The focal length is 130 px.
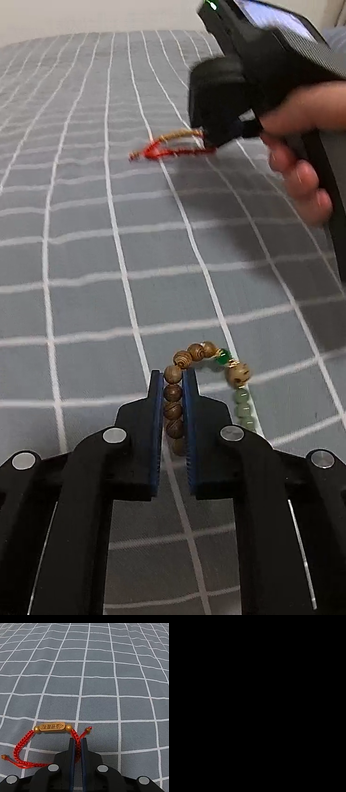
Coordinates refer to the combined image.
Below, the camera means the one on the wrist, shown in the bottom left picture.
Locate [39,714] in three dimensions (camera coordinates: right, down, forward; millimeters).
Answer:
(-54, 9, 152)

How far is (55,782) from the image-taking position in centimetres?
7.0

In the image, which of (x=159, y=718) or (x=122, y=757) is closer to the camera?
(x=122, y=757)

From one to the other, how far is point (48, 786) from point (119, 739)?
9.5cm

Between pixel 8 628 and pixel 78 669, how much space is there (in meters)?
0.298

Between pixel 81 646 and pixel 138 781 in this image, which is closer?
pixel 138 781

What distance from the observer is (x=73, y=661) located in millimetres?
208

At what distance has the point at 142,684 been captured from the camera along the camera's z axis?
0.604 feet

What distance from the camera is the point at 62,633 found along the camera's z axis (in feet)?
0.848

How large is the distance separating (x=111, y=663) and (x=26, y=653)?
15.6cm

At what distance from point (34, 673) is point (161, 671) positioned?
0.717 feet

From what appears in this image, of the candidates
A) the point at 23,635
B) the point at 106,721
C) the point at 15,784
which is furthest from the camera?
the point at 23,635

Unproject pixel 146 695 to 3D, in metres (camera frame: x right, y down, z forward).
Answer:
(0.087, -0.017, 0.173)

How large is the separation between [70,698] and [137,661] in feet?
0.469

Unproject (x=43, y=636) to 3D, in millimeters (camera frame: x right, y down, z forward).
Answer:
(-88, -155, 252)

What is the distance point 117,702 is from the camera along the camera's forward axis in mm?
165

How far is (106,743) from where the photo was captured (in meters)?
0.136

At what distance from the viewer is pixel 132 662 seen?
0.214m

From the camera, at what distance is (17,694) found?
0.551 feet

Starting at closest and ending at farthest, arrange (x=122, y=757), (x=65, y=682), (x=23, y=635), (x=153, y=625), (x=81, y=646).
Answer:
(x=122, y=757), (x=65, y=682), (x=81, y=646), (x=23, y=635), (x=153, y=625)

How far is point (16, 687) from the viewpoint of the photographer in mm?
175

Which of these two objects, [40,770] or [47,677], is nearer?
[40,770]

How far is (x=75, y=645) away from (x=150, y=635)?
0.212 m
